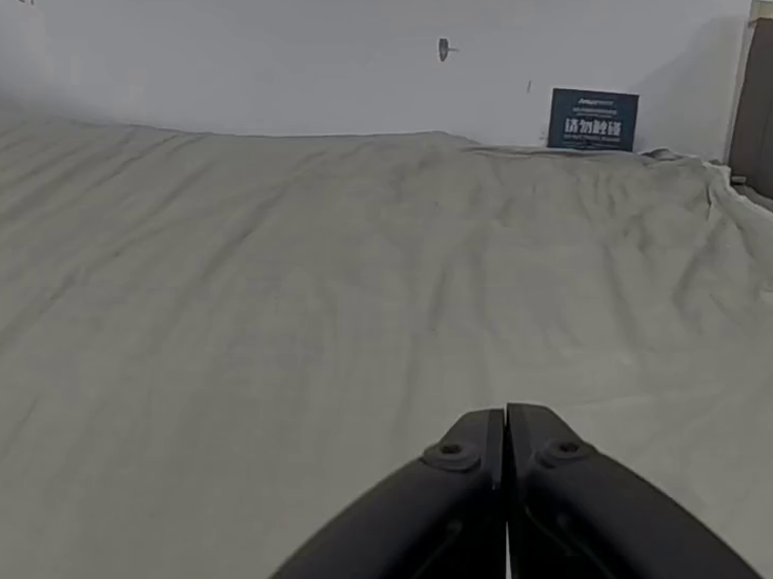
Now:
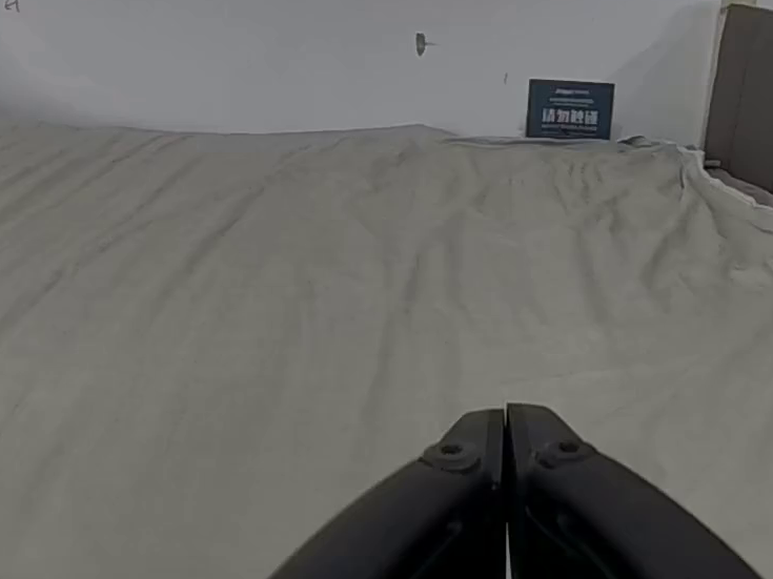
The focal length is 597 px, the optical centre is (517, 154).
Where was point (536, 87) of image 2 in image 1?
[560, 96]
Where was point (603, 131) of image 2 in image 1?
[626, 143]
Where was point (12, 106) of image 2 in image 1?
[24, 100]
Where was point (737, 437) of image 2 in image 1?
[772, 467]
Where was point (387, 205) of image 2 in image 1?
[409, 215]
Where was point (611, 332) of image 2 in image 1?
[642, 355]
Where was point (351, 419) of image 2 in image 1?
[377, 444]
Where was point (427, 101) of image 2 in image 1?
[448, 108]
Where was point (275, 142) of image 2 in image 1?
[292, 145]
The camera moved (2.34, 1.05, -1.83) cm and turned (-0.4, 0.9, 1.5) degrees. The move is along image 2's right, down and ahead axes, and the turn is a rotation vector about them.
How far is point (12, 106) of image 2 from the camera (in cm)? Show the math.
Match in image 1: (24, 100)
Lens distortion: too large to triangulate
Estimated depth ≈ 108.5 cm
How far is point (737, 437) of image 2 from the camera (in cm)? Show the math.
Match in image 1: (772, 467)
Lens distortion: too large to triangulate
Estimated depth ≈ 42.3 cm
